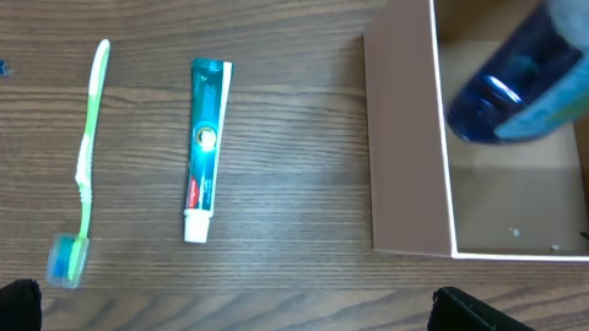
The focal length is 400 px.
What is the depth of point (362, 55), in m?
0.34
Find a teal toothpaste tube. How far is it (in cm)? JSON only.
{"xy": [210, 71], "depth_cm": 31.9}
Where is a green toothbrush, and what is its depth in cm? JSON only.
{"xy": [71, 244], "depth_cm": 28.0}
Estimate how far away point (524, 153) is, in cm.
33.2
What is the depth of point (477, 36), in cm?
34.3
